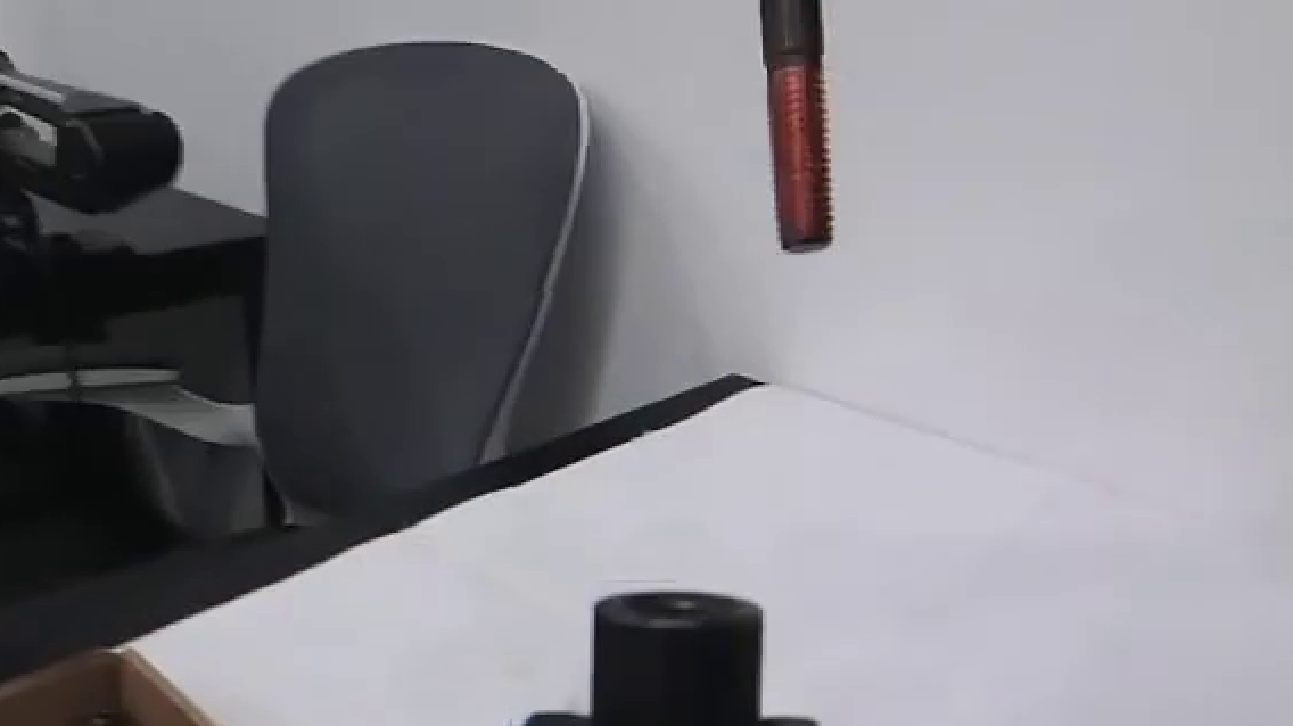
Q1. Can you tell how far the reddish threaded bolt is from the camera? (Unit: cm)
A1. 17.2

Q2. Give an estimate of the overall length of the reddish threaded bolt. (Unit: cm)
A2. 2.8

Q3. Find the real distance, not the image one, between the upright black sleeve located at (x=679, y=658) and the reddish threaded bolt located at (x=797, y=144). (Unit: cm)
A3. 9.8

